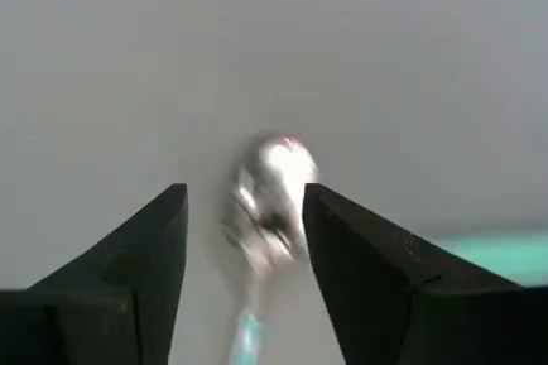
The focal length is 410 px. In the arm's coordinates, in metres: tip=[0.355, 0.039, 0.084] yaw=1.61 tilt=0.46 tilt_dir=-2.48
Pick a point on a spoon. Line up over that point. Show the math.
Spoon: pixel (264, 230)
Spot straight below the gripper: (289, 175)
Offset right in the image ≈ -0.011 m
Offset up in the image ≈ -0.025 m
Image right, in the arm's axes = (cos(yaw), sin(yaw)) = (cos(1.61), sin(1.61)) = (-0.039, 0.999)
Image up, in the arm's axes = (-sin(yaw), cos(yaw)) = (-0.999, -0.039)
Move = offset right × image right + offset up × image up = -0.011 × (-0.039, 0.999) + (-0.025) × (-0.999, -0.039) = (0.025, -0.010) m
Goal = tip + move = (0.355, 0.039) + (0.025, -0.010) = (0.380, 0.029) m
Length of the move = √(0.025² + (-0.010)²) = 0.027 m
Lined up before moving (within 0.02 m)? 0.027 ≥ 0.02, so no
